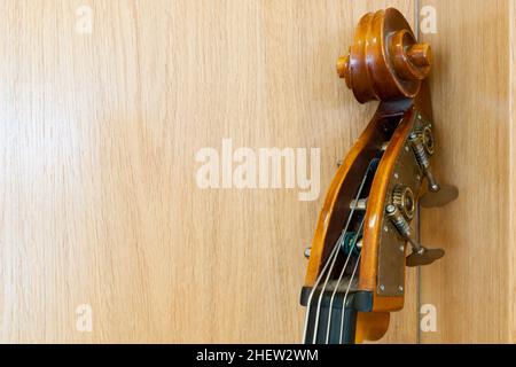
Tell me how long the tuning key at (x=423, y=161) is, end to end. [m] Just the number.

0.12

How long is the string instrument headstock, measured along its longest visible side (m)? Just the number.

0.49

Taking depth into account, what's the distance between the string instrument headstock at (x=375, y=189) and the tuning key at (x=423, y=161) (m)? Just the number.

0.13

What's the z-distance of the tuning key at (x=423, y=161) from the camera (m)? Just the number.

1.46

